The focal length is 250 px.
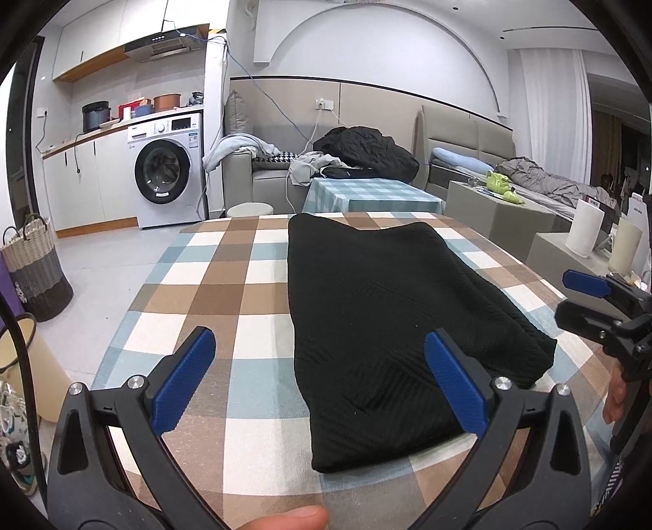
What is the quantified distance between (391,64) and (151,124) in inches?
103.47

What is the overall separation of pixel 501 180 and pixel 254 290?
120.9cm

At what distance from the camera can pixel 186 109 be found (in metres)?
1.467

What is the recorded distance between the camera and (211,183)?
1.723m

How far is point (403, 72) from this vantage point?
2333mm

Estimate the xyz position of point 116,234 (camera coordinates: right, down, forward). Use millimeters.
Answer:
(-1726, -190, 1623)

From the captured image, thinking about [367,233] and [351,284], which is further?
[367,233]

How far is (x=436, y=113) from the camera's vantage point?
2642 millimetres

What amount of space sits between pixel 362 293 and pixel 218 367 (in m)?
0.170

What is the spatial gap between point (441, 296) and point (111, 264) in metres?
1.766

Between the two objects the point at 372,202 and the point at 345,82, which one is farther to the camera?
the point at 345,82

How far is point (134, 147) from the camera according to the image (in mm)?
1429

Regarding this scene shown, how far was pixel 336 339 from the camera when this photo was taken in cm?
21.7

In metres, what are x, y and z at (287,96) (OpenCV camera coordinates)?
(-0.320, -1.631, 2.178)

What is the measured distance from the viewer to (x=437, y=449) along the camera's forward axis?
13.6cm

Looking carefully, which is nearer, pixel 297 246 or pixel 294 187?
pixel 297 246

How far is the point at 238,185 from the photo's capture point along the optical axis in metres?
1.597
